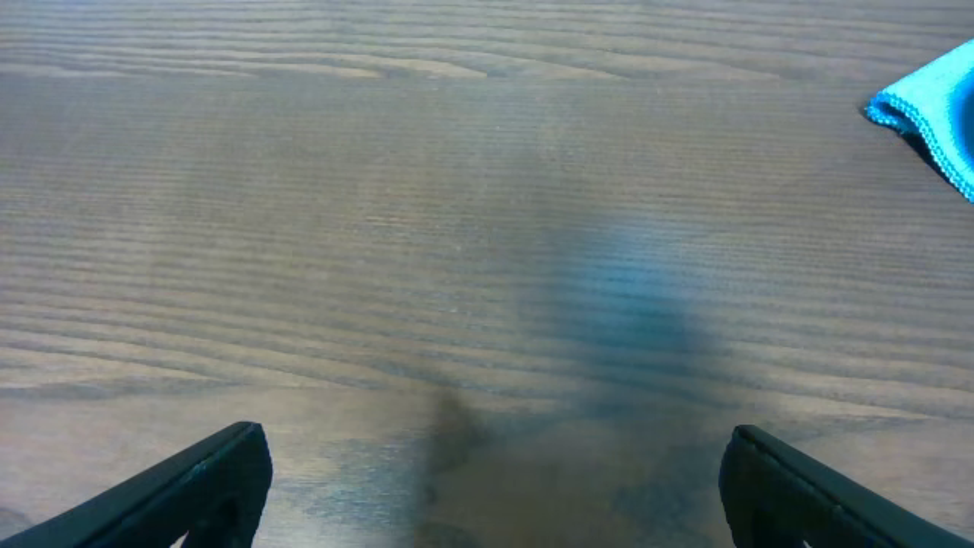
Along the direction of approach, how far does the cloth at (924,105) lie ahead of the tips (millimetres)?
Looks like 165mm.
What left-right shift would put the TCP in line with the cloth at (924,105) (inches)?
7.8in right, more or less.
